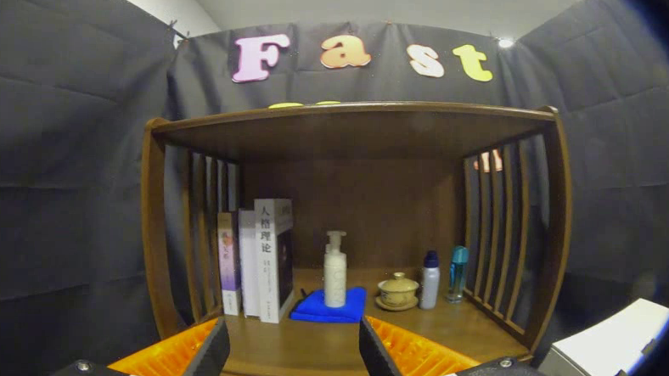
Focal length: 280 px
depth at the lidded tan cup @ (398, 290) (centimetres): 49.1
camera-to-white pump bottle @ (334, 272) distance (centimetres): 51.6
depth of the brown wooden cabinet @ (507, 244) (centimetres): 40.5
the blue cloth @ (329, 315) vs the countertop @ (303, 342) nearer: countertop
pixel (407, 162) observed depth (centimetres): 63.2
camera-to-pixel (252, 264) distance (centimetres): 46.3
